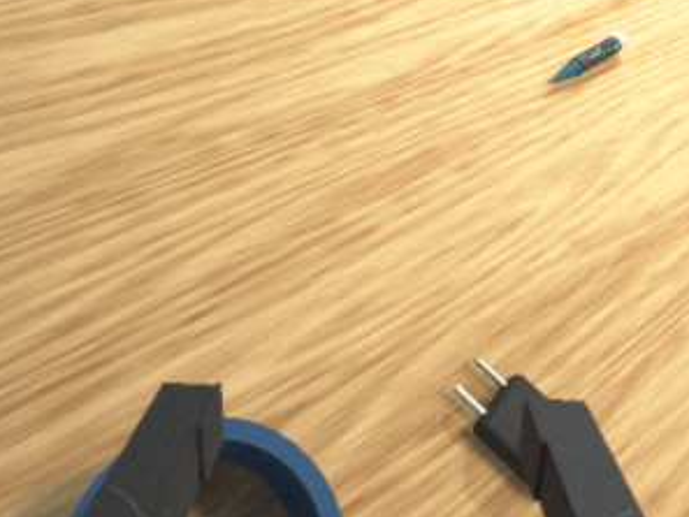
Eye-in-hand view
Query: Which is closest to the camera between the marker located at [590, 56] and pixel [267, 381]?
Result: Pixel [267, 381] is closest.
Query: How far does the camera sit from the charger located at [502, 416]? In mm, please.
Result: Approximately 294 millimetres.
Query: Depth-wise, pixel [595, 265] or pixel [17, 381]: which comes first?
Result: That would be pixel [17, 381].
Query: Is pixel [249, 462] nearer the camera than pixel [226, 251] is?
Result: Yes.
Query: Please report the distance between the lens and pixel [80, 304]. In mm, please.
Result: Pixel [80, 304] sits about 280 millimetres away.
Query: Tell me the distance from the viewpoint to pixel [61, 448]. In mm, please.
Result: About 255 millimetres.
